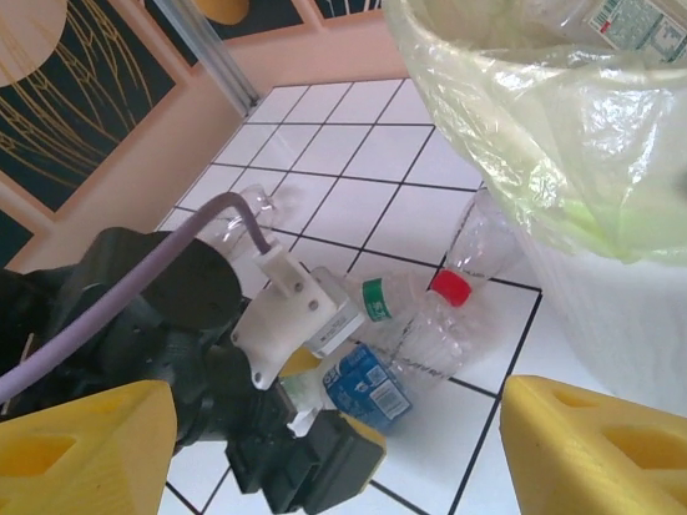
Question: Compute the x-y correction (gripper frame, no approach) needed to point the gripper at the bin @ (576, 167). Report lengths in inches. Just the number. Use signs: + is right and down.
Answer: 2.7, -0.9

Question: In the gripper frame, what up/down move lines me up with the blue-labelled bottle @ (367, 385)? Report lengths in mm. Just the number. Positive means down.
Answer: 204

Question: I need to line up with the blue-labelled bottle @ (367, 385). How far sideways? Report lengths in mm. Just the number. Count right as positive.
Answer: 28

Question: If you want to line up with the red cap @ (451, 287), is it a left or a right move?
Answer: right

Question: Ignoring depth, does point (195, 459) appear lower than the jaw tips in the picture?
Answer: yes

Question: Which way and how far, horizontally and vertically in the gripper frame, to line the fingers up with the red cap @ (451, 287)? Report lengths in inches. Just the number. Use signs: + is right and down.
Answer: 4.0, 6.3

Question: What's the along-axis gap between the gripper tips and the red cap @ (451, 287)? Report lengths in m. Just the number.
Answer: 0.277

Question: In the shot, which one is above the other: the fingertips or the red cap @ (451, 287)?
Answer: the red cap @ (451, 287)

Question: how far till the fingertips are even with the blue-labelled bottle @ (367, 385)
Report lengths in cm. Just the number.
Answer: 20.9

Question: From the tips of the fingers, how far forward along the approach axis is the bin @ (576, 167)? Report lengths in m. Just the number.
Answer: 0.065

